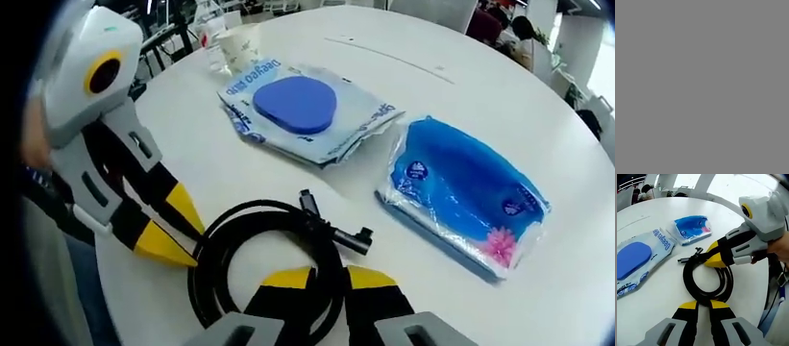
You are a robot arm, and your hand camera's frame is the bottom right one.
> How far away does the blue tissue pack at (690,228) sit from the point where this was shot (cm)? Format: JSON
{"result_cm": 21.1}
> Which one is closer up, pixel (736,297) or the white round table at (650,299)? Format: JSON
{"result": "white round table at (650,299)"}
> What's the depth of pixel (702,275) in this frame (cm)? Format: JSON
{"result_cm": 15.6}
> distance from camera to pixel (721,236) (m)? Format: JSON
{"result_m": 0.273}
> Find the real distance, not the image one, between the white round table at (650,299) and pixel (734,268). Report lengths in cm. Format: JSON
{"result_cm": 21.4}
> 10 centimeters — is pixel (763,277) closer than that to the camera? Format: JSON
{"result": false}
